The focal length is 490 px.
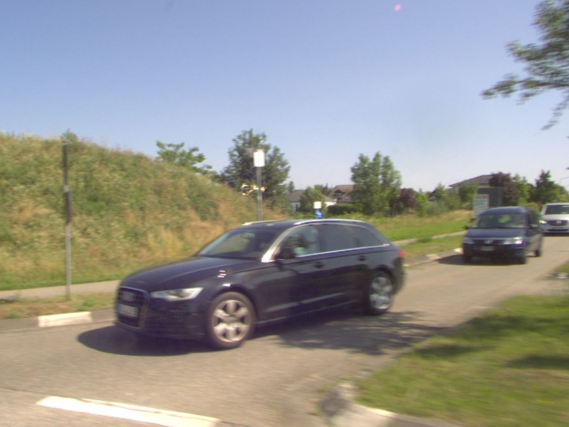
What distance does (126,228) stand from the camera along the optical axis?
15.7m

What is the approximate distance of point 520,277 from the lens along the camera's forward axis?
12.5 m

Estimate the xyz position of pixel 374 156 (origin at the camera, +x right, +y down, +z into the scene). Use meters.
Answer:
(7.41, -4.63, 43.05)

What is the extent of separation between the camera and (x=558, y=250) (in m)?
20.4

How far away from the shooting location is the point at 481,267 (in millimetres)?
14621

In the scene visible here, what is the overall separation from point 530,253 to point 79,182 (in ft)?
48.9

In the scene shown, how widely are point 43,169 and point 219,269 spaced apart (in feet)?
44.9

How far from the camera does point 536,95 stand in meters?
7.17

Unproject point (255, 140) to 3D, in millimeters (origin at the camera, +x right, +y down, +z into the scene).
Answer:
(-2233, -5183, 36142)

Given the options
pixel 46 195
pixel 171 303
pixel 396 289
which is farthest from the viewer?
pixel 46 195

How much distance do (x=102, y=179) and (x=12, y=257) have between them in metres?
5.61

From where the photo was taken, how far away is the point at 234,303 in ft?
18.6

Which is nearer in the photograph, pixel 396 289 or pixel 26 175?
pixel 396 289

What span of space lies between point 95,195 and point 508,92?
13.4m

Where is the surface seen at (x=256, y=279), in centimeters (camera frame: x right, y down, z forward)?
(-35, 78, 594)

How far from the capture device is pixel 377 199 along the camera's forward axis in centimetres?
4448

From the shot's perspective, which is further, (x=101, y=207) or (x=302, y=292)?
(x=101, y=207)

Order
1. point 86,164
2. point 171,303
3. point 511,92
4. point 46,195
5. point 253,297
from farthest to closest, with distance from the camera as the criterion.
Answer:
point 86,164
point 46,195
point 511,92
point 253,297
point 171,303

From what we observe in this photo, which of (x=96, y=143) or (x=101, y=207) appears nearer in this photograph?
(x=101, y=207)

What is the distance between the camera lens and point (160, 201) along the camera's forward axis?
59.9 ft

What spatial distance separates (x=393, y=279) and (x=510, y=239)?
838 centimetres

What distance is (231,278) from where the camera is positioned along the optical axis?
563cm

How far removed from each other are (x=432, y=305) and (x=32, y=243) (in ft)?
35.2
